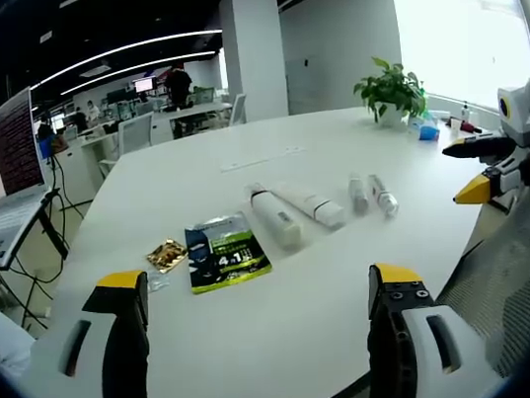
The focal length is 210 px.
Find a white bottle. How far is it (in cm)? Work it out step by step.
Position in the image: (268, 208)
Endpoints: (264, 222), (284, 205)
Size in pixels = √((284 − 264)² + (222 − 205)²) = 26 px
Physical size ≈ 4.4 cm
Distance from the camera = focal length × physical size ÷ size in pixels = 210 × 4.4 ÷ 26 = 35.5 cm
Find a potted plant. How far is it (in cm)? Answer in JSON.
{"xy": [394, 94], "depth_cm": 78.4}
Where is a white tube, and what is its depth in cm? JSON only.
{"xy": [312, 203], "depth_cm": 36.7}
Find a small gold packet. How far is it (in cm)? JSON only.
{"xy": [170, 253], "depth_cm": 31.6}
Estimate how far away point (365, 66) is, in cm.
233.2
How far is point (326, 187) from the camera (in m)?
0.464
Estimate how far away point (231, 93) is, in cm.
324.0
